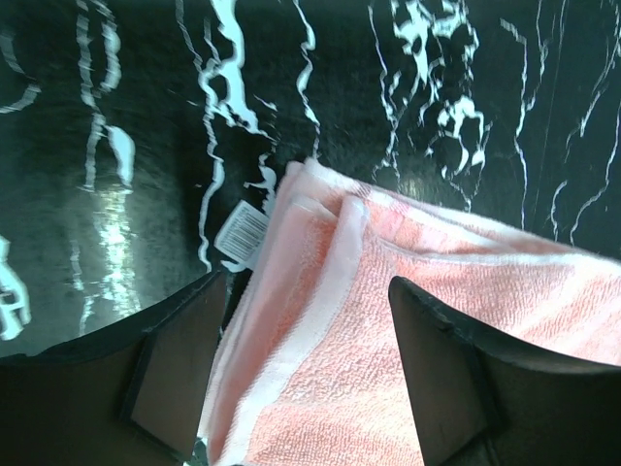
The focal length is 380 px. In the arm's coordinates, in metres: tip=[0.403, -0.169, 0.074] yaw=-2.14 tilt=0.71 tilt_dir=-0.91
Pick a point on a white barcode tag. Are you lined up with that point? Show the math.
White barcode tag: at (240, 237)
Going straight down, the gripper lands at: (288, 262)
Error right in the image: about -0.019 m
Error up in the image: about 0.008 m
Image right, in the arm's axes = (cos(yaw), sin(yaw)) = (cos(-2.14), sin(-2.14)) = (-0.539, -0.842)
Image up, in the arm's axes = (-sin(yaw), cos(yaw)) = (0.842, -0.539)
Move = error right * image right + error up * image up = -0.019 * (-0.539, -0.842) + 0.008 * (0.842, -0.539) = (0.017, 0.012) m
Target = tip + move = (0.403, -0.169) + (0.017, 0.012) = (0.420, -0.157) m
Distance to move = sqrt(0.017^2 + 0.012^2) = 0.021 m
Lined up (within 0.02 m)? 0.021 >= 0.02, so no
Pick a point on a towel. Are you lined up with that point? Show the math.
Towel: at (307, 388)
Going straight down, the gripper lands at: (288, 262)
Error right in the image: about 0.009 m
Error up in the image: about -0.066 m
Image right, in the arm's axes = (cos(yaw), sin(yaw)) = (cos(-2.14), sin(-2.14)) = (-0.539, -0.842)
Image up, in the arm's axes = (-sin(yaw), cos(yaw)) = (0.842, -0.539)
Move = error right * image right + error up * image up = 0.009 * (-0.539, -0.842) + (-0.066) * (0.842, -0.539) = (-0.060, 0.028) m
Target = tip + move = (0.403, -0.169) + (-0.060, 0.028) = (0.343, -0.141) m
Distance to move = sqrt((-0.060)^2 + 0.028^2) = 0.066 m
Lined up (within 0.02 m)? 0.066 >= 0.02, so no
